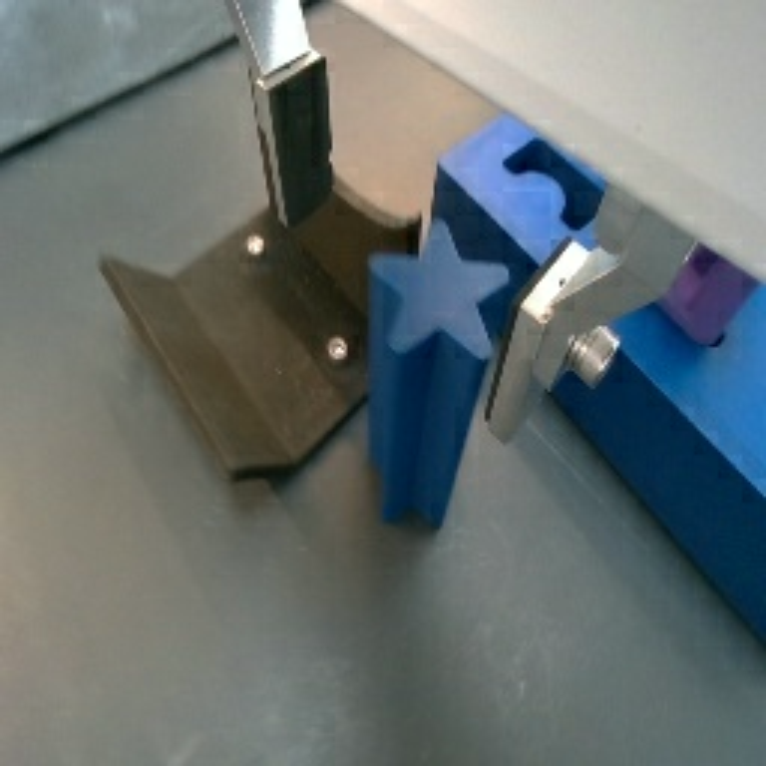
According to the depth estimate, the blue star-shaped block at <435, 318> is fourteen centimetres from the camera.
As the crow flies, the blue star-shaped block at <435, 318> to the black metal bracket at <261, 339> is fourteen centimetres.
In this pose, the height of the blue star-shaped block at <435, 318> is ten centimetres.
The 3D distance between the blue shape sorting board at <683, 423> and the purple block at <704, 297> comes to four centimetres.
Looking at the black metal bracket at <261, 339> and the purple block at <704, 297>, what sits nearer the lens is the purple block.
